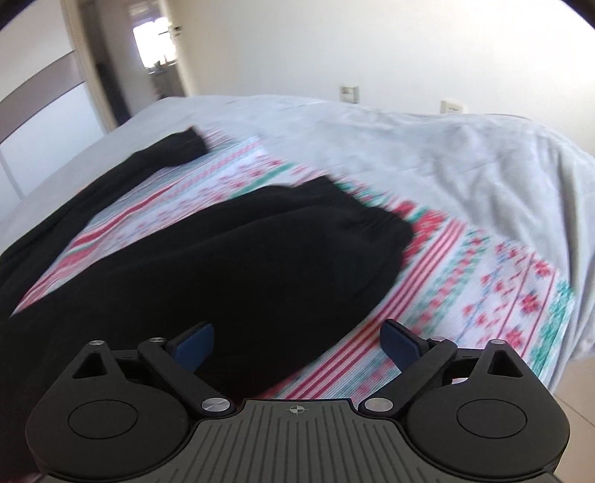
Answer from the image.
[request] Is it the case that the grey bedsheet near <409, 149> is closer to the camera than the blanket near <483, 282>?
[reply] No.
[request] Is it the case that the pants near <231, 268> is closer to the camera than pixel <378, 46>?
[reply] Yes.
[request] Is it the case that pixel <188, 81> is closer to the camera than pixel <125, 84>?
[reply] Yes.
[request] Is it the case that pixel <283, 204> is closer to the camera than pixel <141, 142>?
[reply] Yes.
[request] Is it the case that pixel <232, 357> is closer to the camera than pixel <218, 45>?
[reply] Yes.
